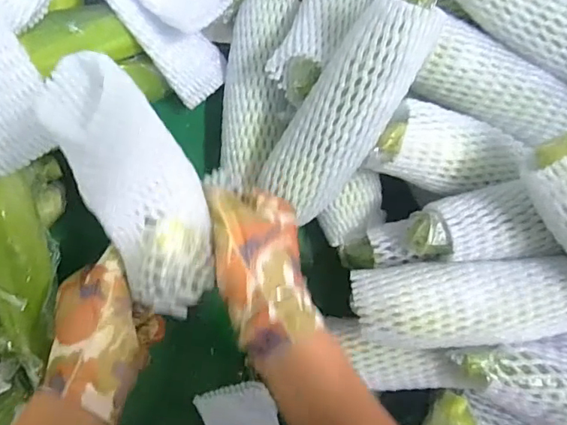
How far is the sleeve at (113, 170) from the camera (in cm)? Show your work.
Edge pixels: (68, 56), (198, 301)
Actual span: about 16.5 cm
Span in the image = sqrt((198 - 68)^2 + (301 - 56)^2) = 277 px
Focal length: about 500 px
Depth = focal length * actual span / span in the image = 500 * 16.5 / 277 = 29.8 cm
